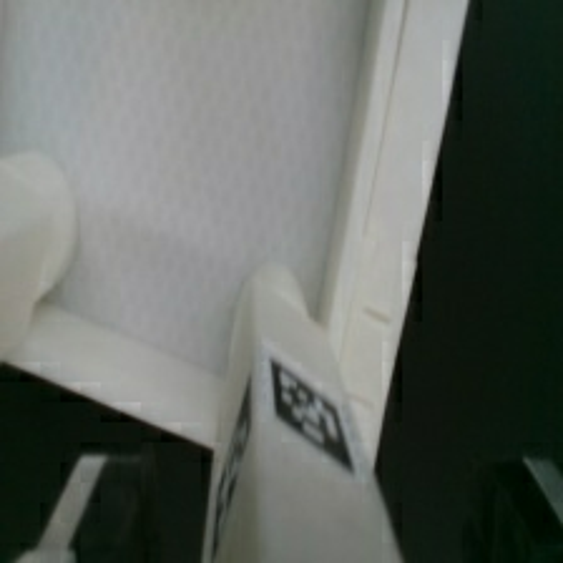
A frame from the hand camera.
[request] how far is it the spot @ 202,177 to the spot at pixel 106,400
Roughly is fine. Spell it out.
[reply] six centimetres
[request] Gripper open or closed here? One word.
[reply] Open
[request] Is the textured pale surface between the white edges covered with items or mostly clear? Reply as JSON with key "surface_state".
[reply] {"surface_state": "mostly clear"}
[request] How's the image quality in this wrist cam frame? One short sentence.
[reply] The image is soft and low-resolution, with visible compression artifacts in the dark areas.
